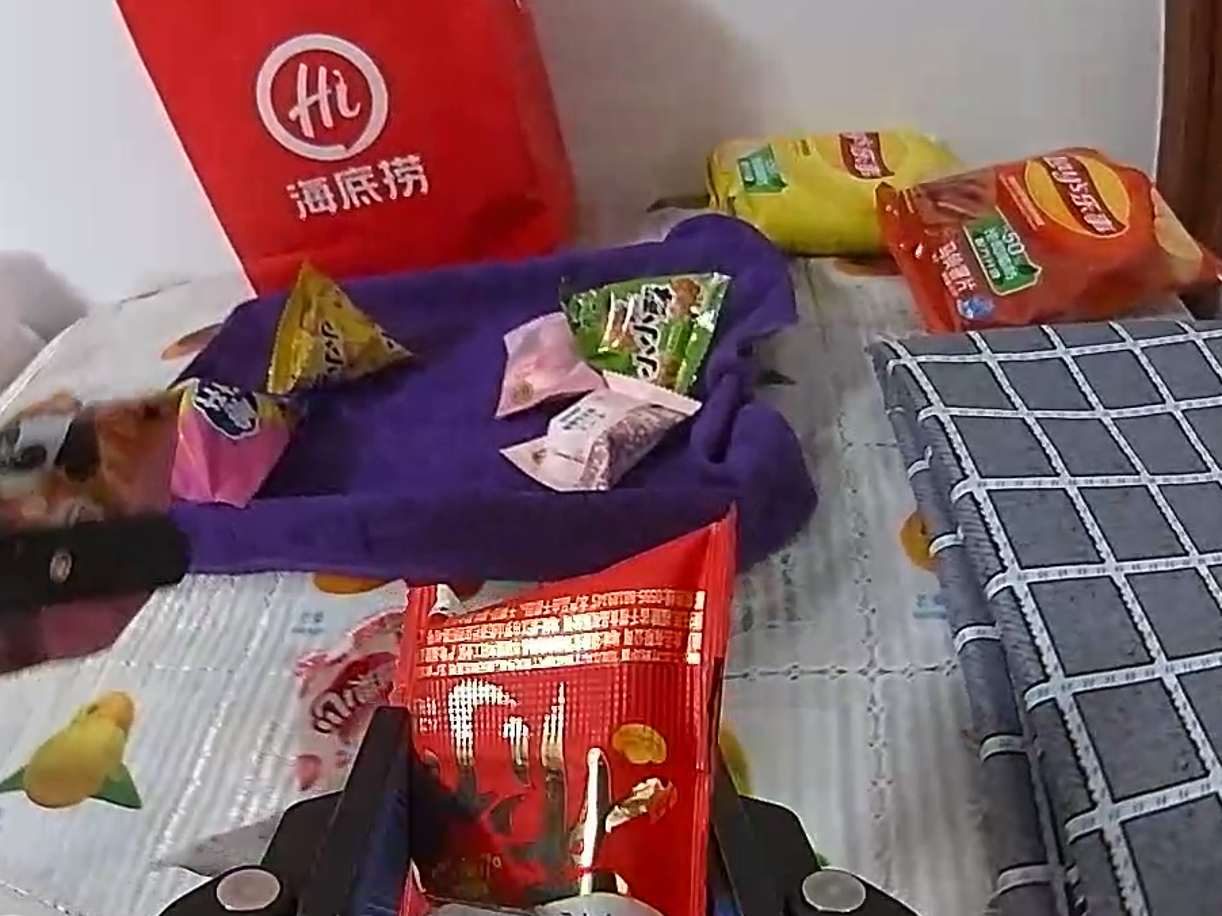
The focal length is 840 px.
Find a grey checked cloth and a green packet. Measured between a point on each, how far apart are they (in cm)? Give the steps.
Grey checked cloth: at (1137, 499), depth: about 24.9 cm
Green packet: at (648, 328), depth: about 37.9 cm
Difference across the image: about 18.7 cm
Depth difference = 37.9 - 24.9 = 13.0 cm
Straight-line distance = sqrt(difference across the image^2 + depth difference^2) = sqrt(18.7^2 + 13.0^2) = 22.8 cm
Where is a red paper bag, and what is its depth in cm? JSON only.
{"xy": [347, 71], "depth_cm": 42.9}
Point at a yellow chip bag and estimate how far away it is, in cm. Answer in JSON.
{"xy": [806, 194], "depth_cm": 45.4}
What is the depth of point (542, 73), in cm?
51.1
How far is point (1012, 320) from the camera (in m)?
0.358
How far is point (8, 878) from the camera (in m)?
0.263
